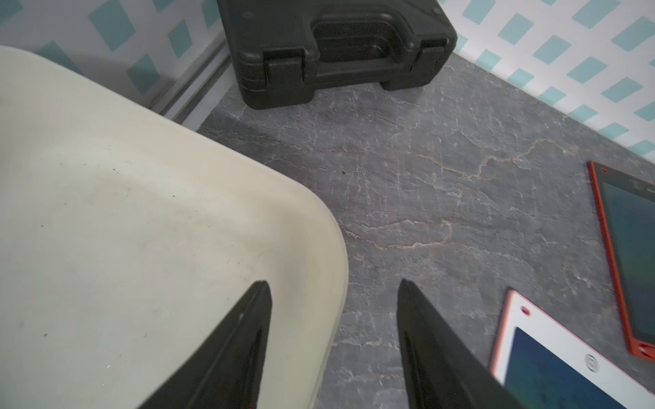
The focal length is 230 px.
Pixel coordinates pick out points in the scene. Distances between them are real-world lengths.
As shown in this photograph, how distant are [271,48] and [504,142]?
348 mm

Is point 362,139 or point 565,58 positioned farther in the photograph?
point 565,58

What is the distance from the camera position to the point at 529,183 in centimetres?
31.6

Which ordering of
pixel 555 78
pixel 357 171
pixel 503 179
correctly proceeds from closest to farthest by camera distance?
pixel 357 171 < pixel 503 179 < pixel 555 78

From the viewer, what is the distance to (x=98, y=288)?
0.524 ft

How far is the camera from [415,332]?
0.078 metres

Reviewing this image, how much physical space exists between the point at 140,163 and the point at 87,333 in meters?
0.119

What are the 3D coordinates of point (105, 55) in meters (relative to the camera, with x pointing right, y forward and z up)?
(-0.183, 0.187, 0.111)

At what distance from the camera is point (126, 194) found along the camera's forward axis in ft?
0.617

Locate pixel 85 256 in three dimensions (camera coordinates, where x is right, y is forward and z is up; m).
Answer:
(-0.176, 0.165, -0.039)

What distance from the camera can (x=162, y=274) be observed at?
17.2 cm

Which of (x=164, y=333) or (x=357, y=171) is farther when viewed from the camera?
(x=357, y=171)

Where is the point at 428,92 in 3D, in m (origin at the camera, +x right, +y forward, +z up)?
(0.152, 0.347, 0.152)

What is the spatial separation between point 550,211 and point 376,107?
0.264 metres

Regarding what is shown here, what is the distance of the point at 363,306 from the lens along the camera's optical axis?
0.655 feet

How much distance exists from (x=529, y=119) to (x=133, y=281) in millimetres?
559

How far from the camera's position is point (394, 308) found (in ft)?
0.671

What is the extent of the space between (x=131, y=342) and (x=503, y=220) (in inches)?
14.63

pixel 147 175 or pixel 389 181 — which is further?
pixel 389 181

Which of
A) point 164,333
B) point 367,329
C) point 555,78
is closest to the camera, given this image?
point 164,333

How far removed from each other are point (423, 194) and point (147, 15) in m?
0.320

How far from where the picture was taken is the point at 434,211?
259 mm

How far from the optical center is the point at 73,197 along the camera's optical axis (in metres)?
0.178
